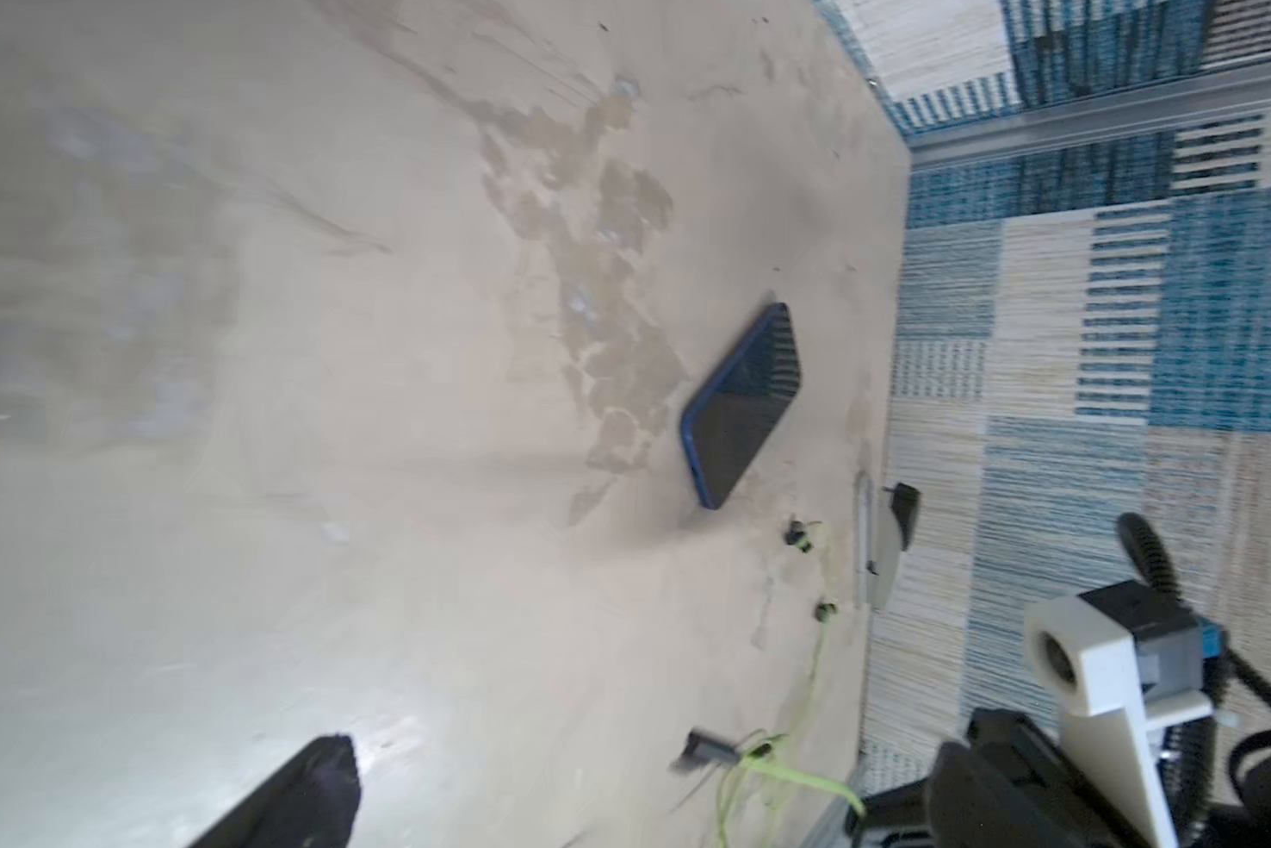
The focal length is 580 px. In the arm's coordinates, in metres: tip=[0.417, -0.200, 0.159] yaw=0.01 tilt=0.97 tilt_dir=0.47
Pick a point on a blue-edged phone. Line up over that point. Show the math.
Blue-edged phone: pixel (743, 406)
Going straight down, the gripper lands at: (301, 593)
Offset right in the picture ≈ 0.262 m
Offset up in the picture ≈ 0.046 m
Picture right, in the arm's axes = (cos(yaw), sin(yaw)) = (cos(0.01), sin(0.01)) = (1.000, 0.010)
Picture up, in the arm's axes = (-sin(yaw), cos(yaw)) = (-0.010, 1.000)
Move = offset right · picture right + offset up · picture up = 0.262 · (1.000, 0.010) + 0.046 · (-0.010, 1.000) = (0.262, 0.049) m
Target = tip + move = (0.417, -0.200) + (0.262, 0.049) = (0.679, -0.151) m
Distance to move = √(0.262² + 0.049²) = 0.267 m
Lined up before the move (within 0.02 m)? 0.267 ≥ 0.02, so no
